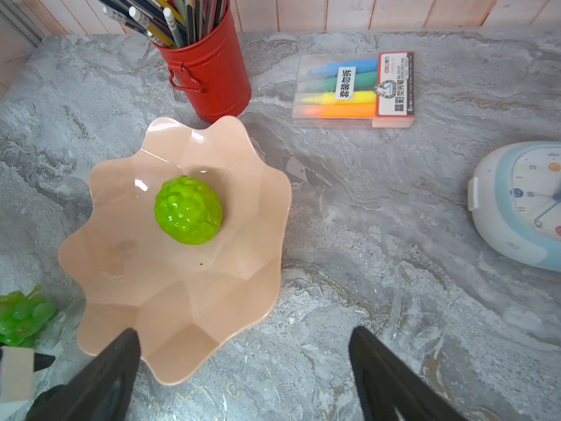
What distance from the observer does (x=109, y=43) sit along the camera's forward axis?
1.427ft

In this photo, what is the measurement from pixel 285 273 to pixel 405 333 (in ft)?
0.382

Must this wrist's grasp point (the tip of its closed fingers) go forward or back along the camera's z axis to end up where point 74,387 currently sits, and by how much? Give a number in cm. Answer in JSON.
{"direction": "back", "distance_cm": 3.8}

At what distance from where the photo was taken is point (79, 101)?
0.391m

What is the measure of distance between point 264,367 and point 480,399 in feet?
0.569

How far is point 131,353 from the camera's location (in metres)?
0.076

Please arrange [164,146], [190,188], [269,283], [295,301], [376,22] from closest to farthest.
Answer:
1. [269,283]
2. [190,188]
3. [295,301]
4. [164,146]
5. [376,22]

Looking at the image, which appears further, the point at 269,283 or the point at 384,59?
the point at 384,59

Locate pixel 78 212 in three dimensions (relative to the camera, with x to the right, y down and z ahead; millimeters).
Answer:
(-309, 4, 313)

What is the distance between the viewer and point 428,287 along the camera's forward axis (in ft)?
0.809

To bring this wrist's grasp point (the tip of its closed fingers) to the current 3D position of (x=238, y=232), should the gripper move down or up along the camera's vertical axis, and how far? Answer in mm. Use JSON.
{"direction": "up", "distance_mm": 26}

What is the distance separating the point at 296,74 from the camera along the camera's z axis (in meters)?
0.346

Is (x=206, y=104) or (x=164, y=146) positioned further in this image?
(x=206, y=104)

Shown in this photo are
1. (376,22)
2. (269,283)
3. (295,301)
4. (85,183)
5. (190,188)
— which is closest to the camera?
(269,283)

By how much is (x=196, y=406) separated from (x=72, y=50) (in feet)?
2.230

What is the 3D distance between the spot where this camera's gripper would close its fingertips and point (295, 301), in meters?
0.165

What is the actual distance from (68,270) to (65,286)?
0.098 meters

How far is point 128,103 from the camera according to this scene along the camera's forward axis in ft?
1.217

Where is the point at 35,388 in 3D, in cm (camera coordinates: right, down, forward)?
(-29.5, 20.3, 24.2)

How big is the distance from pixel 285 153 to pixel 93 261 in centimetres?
25.8

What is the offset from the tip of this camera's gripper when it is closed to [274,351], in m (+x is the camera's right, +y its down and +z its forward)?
(0.009, 0.082, 0.144)

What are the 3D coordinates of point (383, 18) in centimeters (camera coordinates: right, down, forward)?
(14.6, -26.3, 36.8)

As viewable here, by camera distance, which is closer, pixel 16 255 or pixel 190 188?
pixel 190 188

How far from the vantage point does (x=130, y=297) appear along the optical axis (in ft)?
0.780

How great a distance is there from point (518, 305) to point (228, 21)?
0.365 metres

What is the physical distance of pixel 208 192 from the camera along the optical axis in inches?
9.41

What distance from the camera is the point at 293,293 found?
25.3cm
